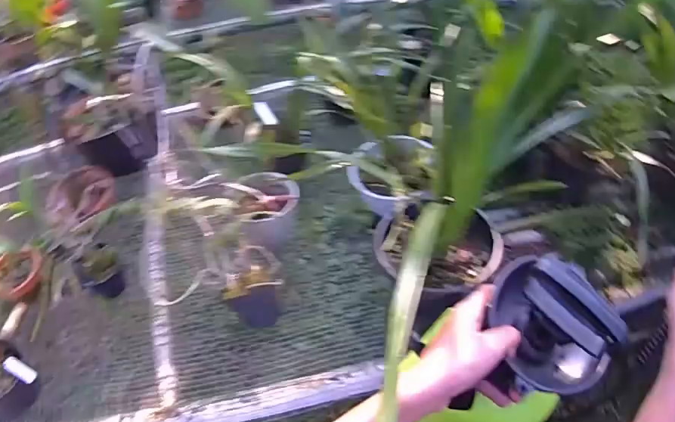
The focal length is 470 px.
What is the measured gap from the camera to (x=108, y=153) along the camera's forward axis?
1028 millimetres

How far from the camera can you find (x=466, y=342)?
372 millimetres

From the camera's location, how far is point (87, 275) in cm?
89.3

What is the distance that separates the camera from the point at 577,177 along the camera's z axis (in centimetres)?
106.2

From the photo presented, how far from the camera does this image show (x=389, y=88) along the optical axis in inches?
42.58

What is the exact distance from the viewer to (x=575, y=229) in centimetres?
97.9

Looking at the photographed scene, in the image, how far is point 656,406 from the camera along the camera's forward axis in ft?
1.15

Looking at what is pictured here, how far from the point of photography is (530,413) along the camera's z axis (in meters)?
0.46

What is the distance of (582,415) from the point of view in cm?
123.5
